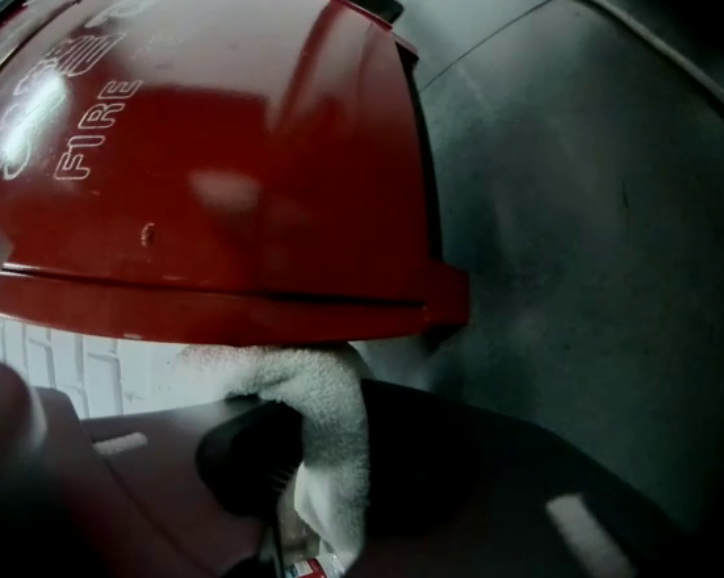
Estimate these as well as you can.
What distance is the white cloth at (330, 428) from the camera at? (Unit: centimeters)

7.5 centimeters, roughly.

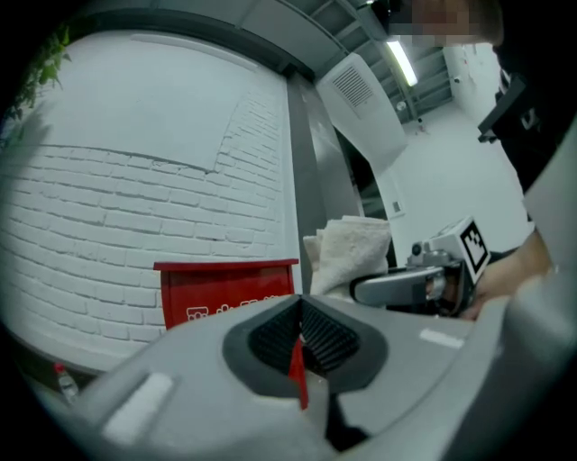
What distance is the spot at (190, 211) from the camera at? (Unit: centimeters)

46.5 centimeters, roughly.

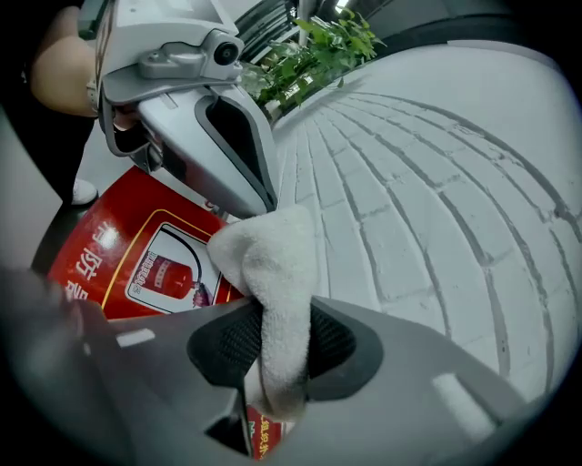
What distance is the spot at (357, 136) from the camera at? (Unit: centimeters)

31.6 centimeters, roughly.

